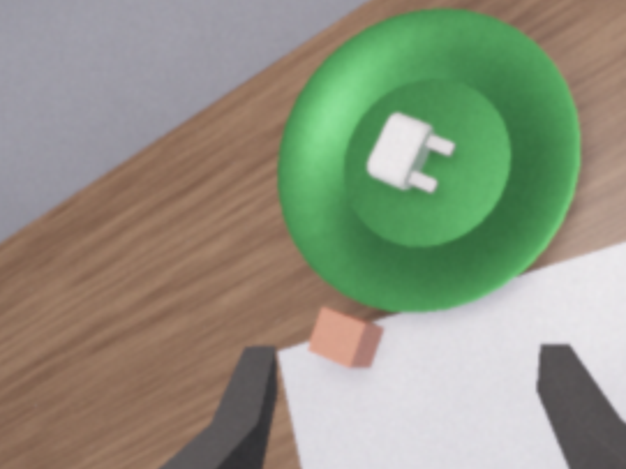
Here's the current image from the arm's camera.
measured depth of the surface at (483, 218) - 38 centimetres
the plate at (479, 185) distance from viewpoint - 39 centimetres
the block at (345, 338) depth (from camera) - 37 centimetres
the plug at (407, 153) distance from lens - 39 centimetres
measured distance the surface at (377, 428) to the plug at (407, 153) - 15 centimetres
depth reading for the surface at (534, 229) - 36 centimetres
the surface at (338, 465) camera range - 40 centimetres
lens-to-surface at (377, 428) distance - 39 centimetres
